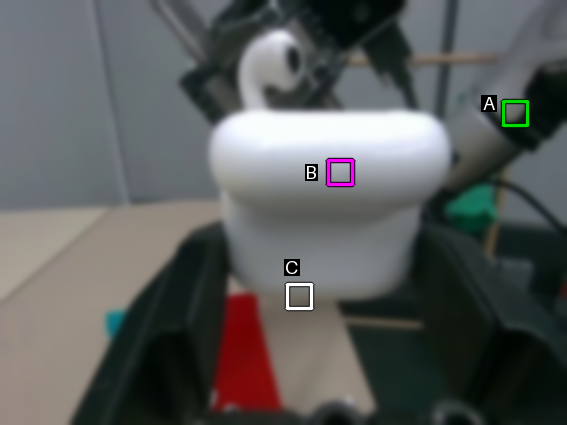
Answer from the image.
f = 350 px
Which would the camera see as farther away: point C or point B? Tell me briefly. Comparing point B and point C, the more distant object is point C.
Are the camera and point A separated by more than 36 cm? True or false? False
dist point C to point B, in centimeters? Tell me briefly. Point C and point B sit about 3.8 cm from each other.
